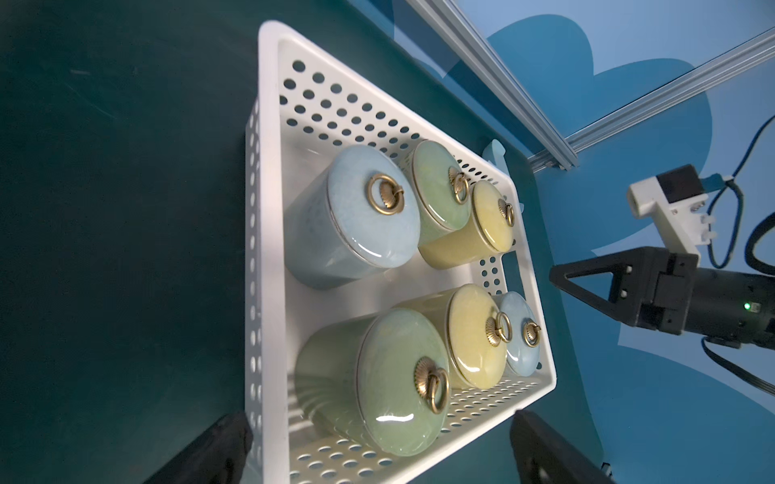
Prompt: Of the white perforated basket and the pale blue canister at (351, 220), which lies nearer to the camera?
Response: pale blue canister

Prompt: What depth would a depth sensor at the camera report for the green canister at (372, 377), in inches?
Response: 5.4

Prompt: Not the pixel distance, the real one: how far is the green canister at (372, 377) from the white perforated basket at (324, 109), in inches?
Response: 7.4

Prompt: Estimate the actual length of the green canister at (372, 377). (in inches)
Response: 4.0

